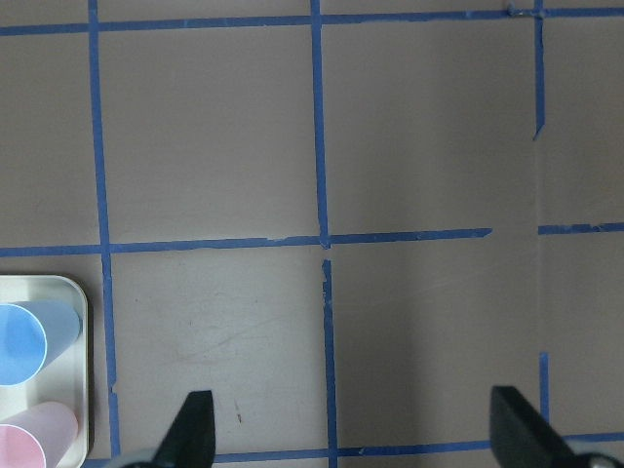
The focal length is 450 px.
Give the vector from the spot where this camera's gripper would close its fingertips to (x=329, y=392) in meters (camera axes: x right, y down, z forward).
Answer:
(0.002, 0.119, 0.343)

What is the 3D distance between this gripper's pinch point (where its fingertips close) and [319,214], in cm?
34.5

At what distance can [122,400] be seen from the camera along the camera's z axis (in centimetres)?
49.8

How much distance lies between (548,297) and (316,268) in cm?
26.3

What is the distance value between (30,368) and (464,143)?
0.50 m

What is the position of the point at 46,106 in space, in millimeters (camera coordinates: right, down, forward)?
(-291, -137, 485)

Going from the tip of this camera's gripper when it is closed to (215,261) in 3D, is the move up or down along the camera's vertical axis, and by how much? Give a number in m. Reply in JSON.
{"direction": "up", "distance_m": 0.027}

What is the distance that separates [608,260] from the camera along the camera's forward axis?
50.6 centimetres

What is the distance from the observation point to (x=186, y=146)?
490 millimetres

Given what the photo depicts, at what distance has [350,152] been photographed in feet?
1.62

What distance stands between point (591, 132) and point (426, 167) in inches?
7.42

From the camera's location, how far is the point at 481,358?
19.92 inches

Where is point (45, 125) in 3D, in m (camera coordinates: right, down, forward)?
(-0.293, -0.117, 0.486)

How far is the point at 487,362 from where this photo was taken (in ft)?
1.66

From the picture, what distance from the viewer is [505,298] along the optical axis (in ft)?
1.65

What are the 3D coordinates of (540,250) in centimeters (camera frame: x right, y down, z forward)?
(25.0, 1.9, 50.3)

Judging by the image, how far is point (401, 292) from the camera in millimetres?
501

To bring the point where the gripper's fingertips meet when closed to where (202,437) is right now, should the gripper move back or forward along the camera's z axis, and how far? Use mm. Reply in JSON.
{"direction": "back", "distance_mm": 29}

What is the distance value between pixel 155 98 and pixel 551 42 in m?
0.44

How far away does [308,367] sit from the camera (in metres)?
0.50

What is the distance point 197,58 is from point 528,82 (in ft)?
1.19

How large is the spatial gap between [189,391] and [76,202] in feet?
0.79
